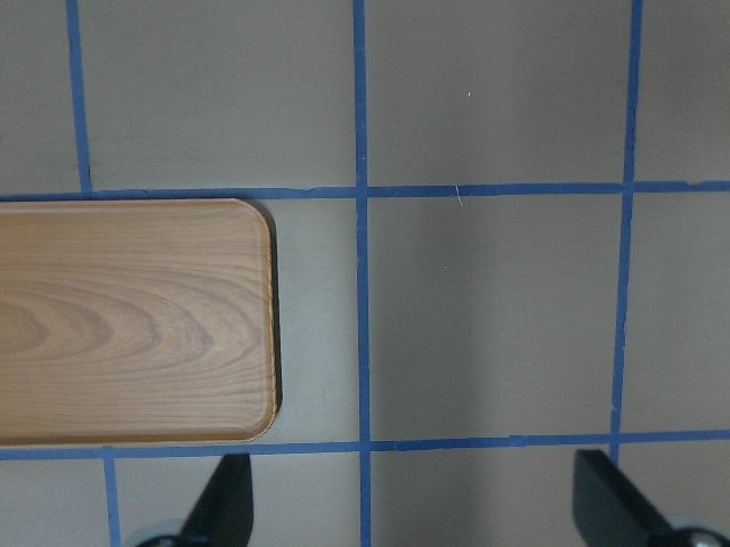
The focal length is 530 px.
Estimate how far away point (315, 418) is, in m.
0.50
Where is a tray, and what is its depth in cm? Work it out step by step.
Position in the image: (138, 302)
Opposite edges: (135, 200), (139, 442)
Apparent span = sqrt((139 - 135)**2 + (442 - 200)**2) = 242 px
Physical span ~ 22.6 cm
Distance from the camera = focal length * physical span / apparent span = 530 * 22.6 / 242 = 49.5 cm
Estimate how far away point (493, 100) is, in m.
0.47
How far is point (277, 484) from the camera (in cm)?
50.7
